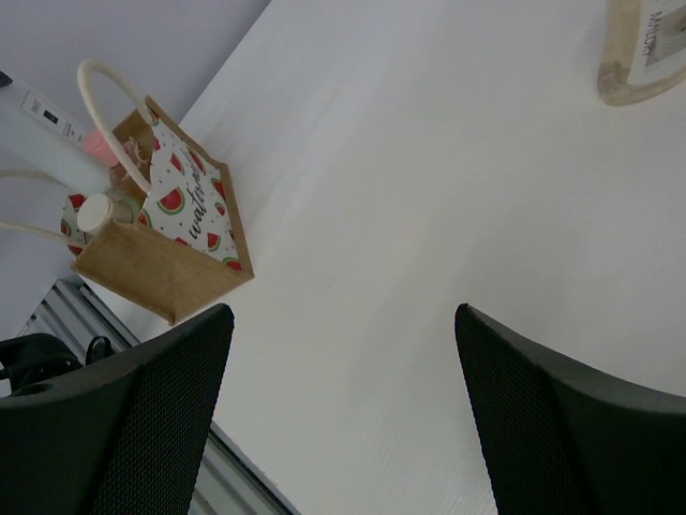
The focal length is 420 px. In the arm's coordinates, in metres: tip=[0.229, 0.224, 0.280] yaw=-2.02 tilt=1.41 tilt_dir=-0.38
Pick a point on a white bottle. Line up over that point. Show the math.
White bottle: at (36, 129)
Where the gripper would land: (482, 415)
Error right in the picture ~ -0.337 m
Error up in the picture ~ 0.252 m
Picture right, in the arm's axes = (cos(yaw), sin(yaw)) = (cos(-2.02), sin(-2.02)) = (-0.434, -0.901)
Picture up, in the arm's axes = (-sin(yaw), cos(yaw)) = (0.901, -0.434)
Move = error right * picture right + error up * picture up = -0.337 * (-0.434, -0.901) + 0.252 * (0.901, -0.434) = (0.373, 0.194) m
Goal = tip + move = (0.229, 0.224) + (0.373, 0.194) = (0.602, 0.418) m
Distance to move = sqrt(0.373**2 + 0.194**2) = 0.420 m
Lined up before the move (within 0.02 m)? 0.420 >= 0.02, so no
